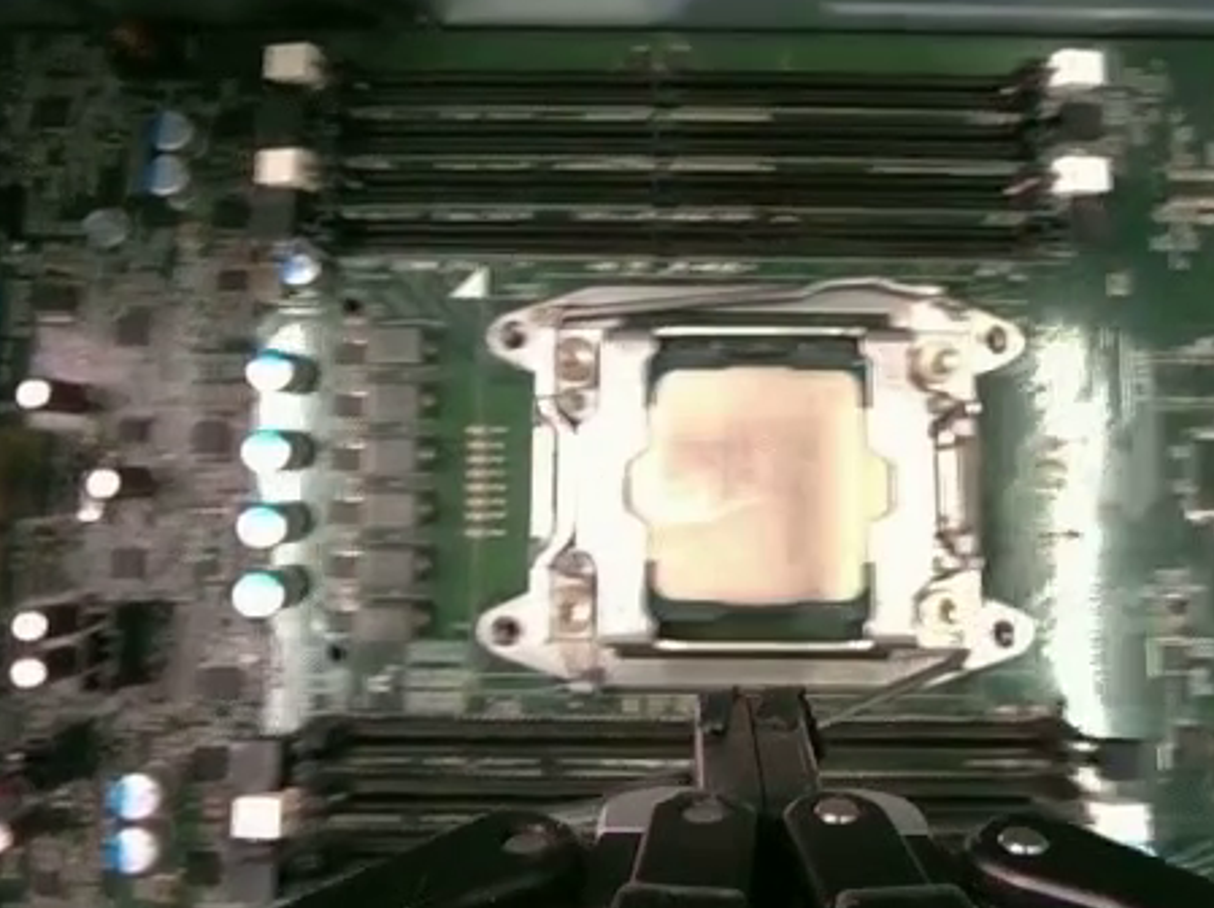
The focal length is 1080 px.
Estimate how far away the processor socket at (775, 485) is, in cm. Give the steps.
Physical size ~ 8.3 cm
Edge pixels: (533, 485), (974, 485)
Size in pixels = 974 - 533 = 441 px
Distance from the camera = focal length * physical size / size in pixels = 1080 * 8.3 / 441 = 20.3 cm
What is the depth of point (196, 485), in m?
0.205
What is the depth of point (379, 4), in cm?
21.3
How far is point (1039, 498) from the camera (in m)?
0.207
